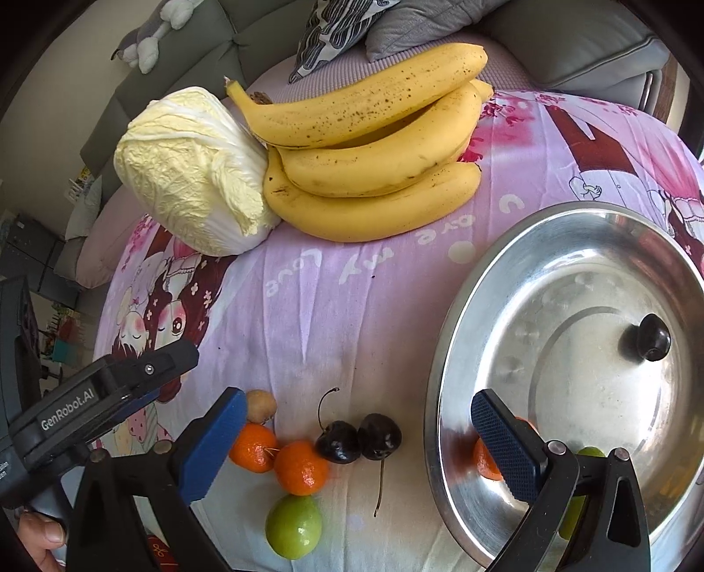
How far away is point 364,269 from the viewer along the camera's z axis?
19.7 centimetres

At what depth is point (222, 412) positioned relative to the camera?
0.281ft

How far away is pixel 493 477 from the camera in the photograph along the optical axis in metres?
0.10

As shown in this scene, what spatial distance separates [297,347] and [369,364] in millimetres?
58

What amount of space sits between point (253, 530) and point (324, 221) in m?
0.26

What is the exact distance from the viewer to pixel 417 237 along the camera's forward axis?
0.625 ft

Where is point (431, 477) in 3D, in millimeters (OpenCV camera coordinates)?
(37, 83, 112)

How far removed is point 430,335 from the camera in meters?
0.16

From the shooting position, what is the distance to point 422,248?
0.605 ft

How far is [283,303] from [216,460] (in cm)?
14.8

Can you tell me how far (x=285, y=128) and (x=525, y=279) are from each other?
179 mm

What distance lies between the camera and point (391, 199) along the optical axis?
7.03 inches

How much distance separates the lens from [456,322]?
0.428 feet

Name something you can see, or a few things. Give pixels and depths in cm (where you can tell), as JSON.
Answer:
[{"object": "shiny steel pan", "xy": [572, 273], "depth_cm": 13.6}, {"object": "green lime", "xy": [294, 531], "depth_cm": 12.7}, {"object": "small brown fruit", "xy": [261, 406], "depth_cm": 17.5}, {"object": "grey sofa", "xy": [185, 66]}]

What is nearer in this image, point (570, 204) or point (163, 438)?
point (570, 204)

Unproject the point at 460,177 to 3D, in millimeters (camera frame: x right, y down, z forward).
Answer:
(76, -98, 171)

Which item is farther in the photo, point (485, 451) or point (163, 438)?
point (163, 438)
